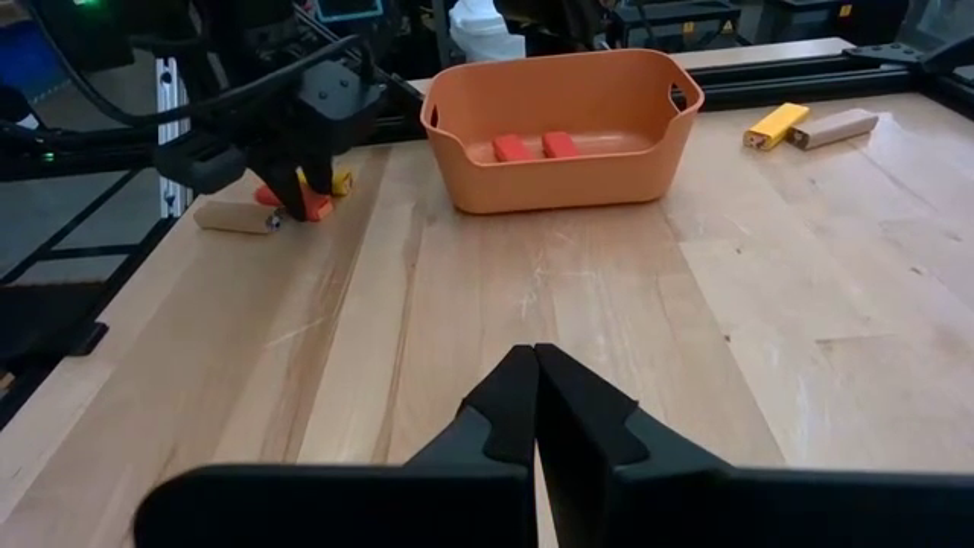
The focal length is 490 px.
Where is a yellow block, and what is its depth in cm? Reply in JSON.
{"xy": [769, 131], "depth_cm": 42.6}
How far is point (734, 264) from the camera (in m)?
0.32
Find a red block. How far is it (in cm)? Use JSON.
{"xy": [556, 139], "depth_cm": 45.3}
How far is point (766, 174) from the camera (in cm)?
40.1
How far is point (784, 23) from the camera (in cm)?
186.1
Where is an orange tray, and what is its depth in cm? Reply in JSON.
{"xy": [594, 96], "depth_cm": 45.0}
